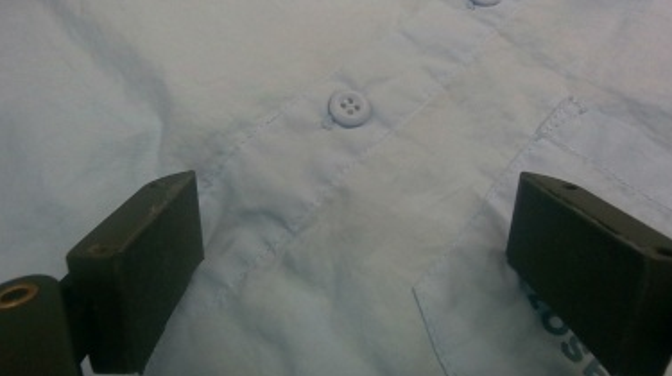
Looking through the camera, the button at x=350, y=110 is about 13.7 centimeters away.
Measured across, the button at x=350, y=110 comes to 1.5 centimeters.
